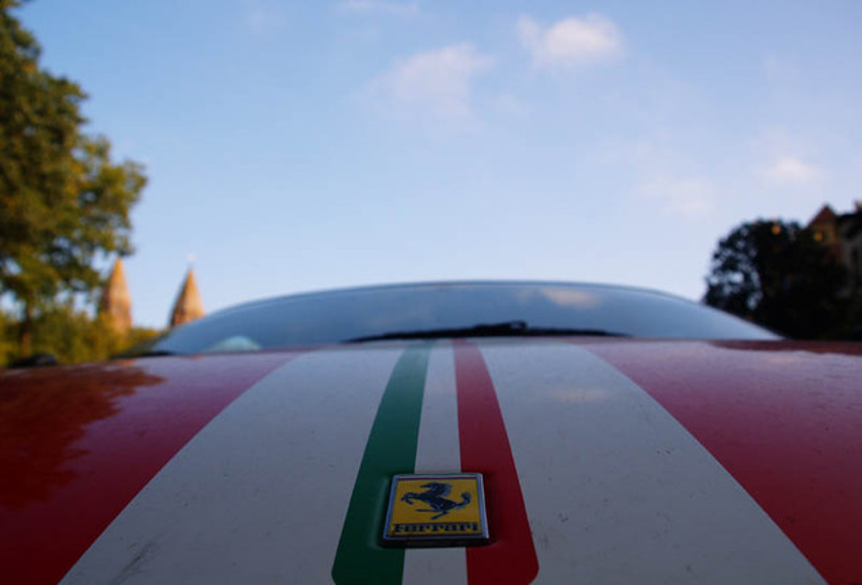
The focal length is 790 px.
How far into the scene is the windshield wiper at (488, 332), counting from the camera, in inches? 62.3in
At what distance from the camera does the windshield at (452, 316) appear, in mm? 1647mm
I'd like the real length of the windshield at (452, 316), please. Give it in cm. 134.2cm
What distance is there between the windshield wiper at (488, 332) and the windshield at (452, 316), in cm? 10.0cm
